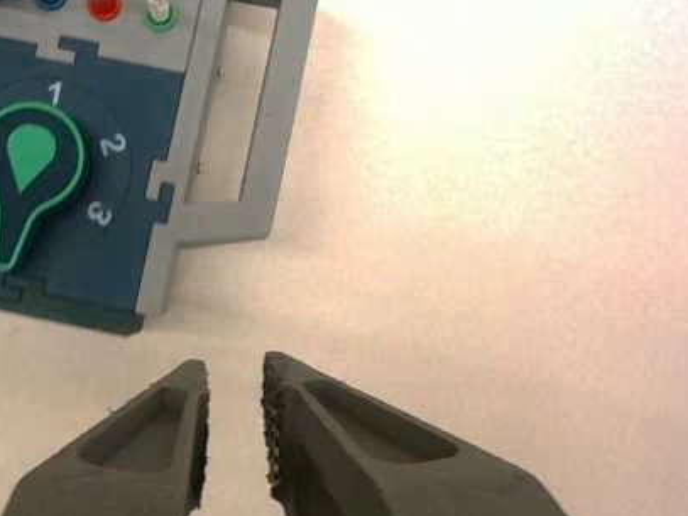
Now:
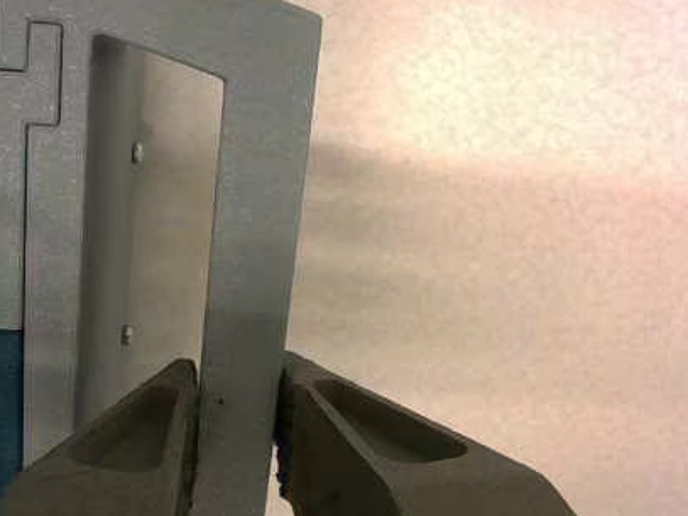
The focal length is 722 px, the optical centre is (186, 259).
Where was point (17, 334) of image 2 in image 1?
[183, 74]
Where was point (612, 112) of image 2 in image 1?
[456, 89]
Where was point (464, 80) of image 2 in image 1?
[382, 65]
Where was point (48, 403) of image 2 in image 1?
[189, 106]
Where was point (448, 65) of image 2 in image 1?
[375, 57]
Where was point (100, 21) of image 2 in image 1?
out of view
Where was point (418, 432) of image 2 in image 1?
on the gripper
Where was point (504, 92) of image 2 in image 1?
[402, 73]
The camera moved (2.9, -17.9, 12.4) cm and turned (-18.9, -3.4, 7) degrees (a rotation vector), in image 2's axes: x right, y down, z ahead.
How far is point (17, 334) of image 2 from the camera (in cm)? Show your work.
Match in image 1: (183, 74)
Lens distortion: small
Without the rotation = (183, 74) rotated by (18.9, 3.4, -7) degrees = (187, -215)
Shift in y = -215 - 334 = -549 px
Pixels from centre = -215 - 259 = -474 px
Depth = (focal length · move down - pixels from centre · move ahead) / shift = (722 · (-17.9) - (-474) · 12.4) / (-549) = (-12923.8 - (-5877.6)) / (-549) = -7046.2 / (-549) = 12.8 cm
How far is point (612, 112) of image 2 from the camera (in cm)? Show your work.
Match in image 1: (456, 89)
Lens distortion: small
Without the rotation = (456, 89) rotated by (18.9, 3.4, -7) degrees = (511, -247)
Shift in y = -247 - 112 = -359 px
Pixels from centre = -247 - 259 = -506 px
Depth = (focal length · move down - pixels from centre · move ahead) / shift = (722 · (-17.9) - (-506) · 12.4) / (-359) = (-12923.8 - (-6274.4)) / (-359) = -6649.4 / (-359) = 18.5 cm
